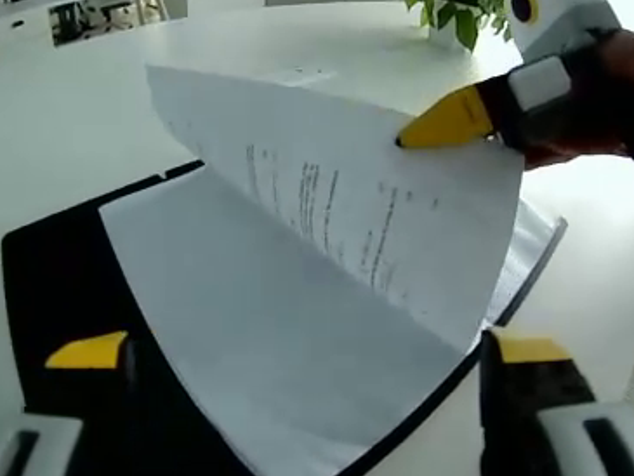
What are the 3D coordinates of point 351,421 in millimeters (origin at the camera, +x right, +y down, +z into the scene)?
(21, 110, 198)

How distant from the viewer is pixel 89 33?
3.069 m

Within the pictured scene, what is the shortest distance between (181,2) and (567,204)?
9.572 ft

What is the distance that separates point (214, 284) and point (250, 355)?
64 millimetres

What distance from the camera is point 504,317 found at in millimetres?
259

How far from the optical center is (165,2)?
94.08 inches

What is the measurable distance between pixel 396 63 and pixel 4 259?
0.719m

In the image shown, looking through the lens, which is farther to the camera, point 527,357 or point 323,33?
point 323,33

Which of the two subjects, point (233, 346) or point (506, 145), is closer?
point (506, 145)

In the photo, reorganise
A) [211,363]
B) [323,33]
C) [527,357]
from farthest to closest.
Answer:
[323,33], [211,363], [527,357]

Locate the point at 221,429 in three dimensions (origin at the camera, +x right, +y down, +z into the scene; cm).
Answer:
(-5.3, 11.4, 18.8)

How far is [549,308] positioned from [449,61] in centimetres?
65.2

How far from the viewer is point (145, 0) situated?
275.5cm

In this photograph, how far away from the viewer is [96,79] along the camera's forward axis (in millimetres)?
526

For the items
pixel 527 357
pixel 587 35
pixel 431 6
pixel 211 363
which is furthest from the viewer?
pixel 431 6

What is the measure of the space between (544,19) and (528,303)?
8.56 inches

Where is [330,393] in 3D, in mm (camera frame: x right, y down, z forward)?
(9, 96, 210)

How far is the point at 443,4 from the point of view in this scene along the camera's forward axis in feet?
2.267

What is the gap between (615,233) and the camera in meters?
0.333

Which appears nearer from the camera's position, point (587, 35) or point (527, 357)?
point (527, 357)

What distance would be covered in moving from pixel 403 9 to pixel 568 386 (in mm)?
1483

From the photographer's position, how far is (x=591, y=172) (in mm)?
426

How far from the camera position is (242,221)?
30.7cm
